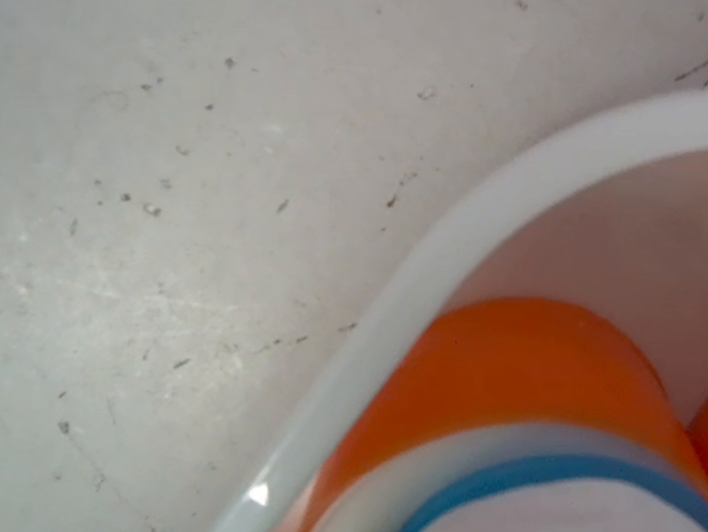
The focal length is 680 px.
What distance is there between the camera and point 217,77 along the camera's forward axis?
141 millimetres

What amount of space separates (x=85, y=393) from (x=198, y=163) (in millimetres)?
53

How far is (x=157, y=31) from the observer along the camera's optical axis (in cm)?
14.0

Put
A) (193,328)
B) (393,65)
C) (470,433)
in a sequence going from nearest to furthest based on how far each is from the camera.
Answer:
(470,433), (393,65), (193,328)

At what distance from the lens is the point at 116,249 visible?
15.5 cm

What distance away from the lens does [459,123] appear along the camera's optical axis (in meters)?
0.14

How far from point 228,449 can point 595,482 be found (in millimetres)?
99

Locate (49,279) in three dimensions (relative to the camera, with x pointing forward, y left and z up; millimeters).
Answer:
(159, 56, -2)

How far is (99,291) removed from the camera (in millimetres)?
158

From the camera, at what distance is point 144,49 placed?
0.14 metres

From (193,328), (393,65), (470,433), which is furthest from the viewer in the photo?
(193,328)

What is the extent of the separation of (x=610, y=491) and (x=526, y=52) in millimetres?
80

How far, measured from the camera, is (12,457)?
172mm

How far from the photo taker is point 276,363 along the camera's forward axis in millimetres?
157

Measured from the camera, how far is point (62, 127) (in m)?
0.15

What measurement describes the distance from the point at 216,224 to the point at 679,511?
10.2cm

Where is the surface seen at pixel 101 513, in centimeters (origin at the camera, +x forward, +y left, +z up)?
(17.4, 5.1, -4.9)

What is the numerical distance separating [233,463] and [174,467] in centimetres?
1.2

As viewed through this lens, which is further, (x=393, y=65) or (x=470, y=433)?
(x=393, y=65)

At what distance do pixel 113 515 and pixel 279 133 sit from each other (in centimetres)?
8.8

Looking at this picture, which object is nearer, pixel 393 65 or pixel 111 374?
pixel 393 65

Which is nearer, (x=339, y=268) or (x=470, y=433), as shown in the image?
(x=470, y=433)

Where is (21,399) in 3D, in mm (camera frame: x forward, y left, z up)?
(168, 64, -25)
